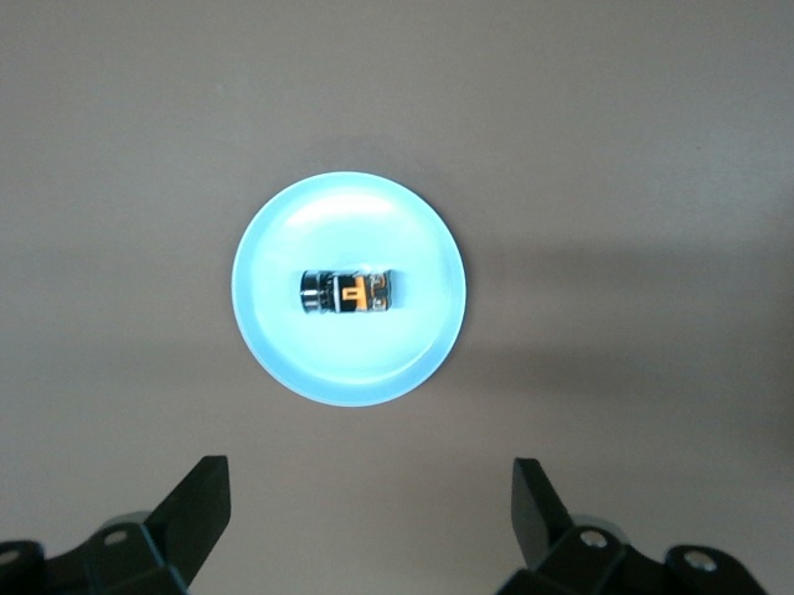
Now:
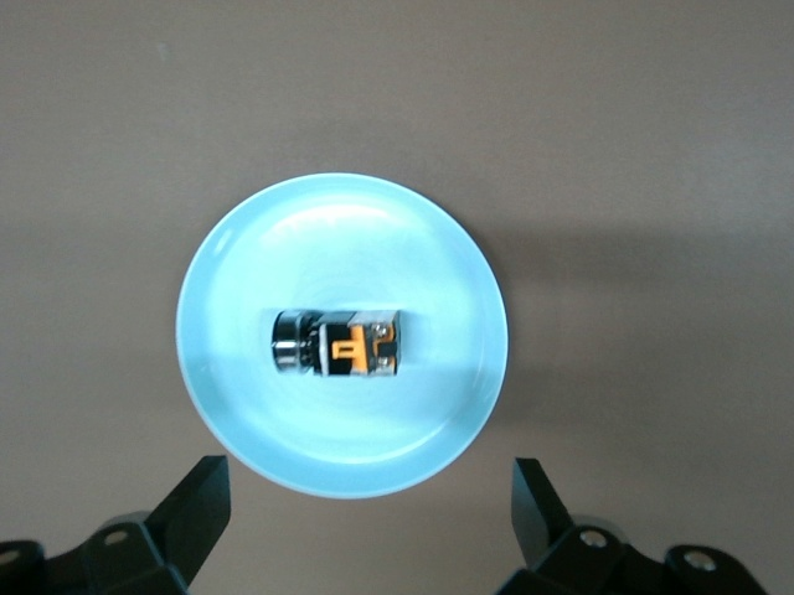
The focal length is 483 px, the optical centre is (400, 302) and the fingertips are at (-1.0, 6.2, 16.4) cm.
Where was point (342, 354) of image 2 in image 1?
[349, 297]
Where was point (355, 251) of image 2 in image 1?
[358, 228]
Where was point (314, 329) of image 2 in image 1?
[329, 279]
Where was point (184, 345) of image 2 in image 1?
[238, 296]
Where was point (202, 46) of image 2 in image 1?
[248, 85]
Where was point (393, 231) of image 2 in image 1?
[385, 213]
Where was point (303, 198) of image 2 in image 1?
[320, 190]
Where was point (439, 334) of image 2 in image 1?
[418, 286]
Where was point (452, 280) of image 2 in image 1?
[427, 247]
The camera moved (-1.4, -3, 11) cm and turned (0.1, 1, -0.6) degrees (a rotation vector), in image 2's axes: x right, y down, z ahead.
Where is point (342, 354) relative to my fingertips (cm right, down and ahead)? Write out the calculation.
In image 1: (349, 297)
Lens distortion: small
Corrected for the turn = (349, 297) rotated by (-0.1, -1, 0.6) degrees = (341, 297)
Shift in y = 297 - 354 = -57 px
Pixels from centre = 297 - 302 = -5 px
Depth = (focal length * move down - pixels from centre * move ahead) / shift = (483 * (-3) - (-5) * 11) / (-57) = (-1449 - (-55)) / (-57) = -1394 / (-57) = 24.5 cm
Right of the camera = (x - centre x) * depth / focal length = (342 - 400) * 24.5 / 483 = -2.9 cm
Down from the camera = (y - centre y) * depth / focal length = (354 - 302) * 24.5 / 483 = 2.6 cm
From the fingertips = (right, down, depth) - fingertips = (-2.9, 2.6, 24.5) - (-1.0, 6.2, 16.4) = (-1.9, -3.6, 8.1) cm
Would the fingertips close on that exact spot? no
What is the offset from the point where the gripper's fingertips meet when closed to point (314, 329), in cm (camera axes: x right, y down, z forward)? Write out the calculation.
In image 1: (329, 279)
Lens distortion: small
Corrected for the turn = (329, 279) rotated by (-0.1, -1, 0.6) degrees = (321, 279)
Shift in y = 279 - 329 = -50 px
Pixels from centre = 279 - 302 = -23 px
Depth = (focal length * move down - pixels from centre * move ahead) / shift = (483 * (-3) - (-23) * 11) / (-50) = (-1449 - (-253)) / (-50) = -1196 / (-50) = 23.9 cm
Right of the camera = (x - centre x) * depth / focal length = (314 - 400) * 23.9 / 483 = -4.3 cm
Down from the camera = (y - centre y) * depth / focal length = (329 - 302) * 23.9 / 483 = 1.3 cm
From the fingertips = (right, down, depth) - fingertips = (-4.3, 1.3, 23.9) - (-1.0, 6.2, 16.4) = (-3.3, -4.9, 7.5) cm
Would the fingertips close on that exact spot? no
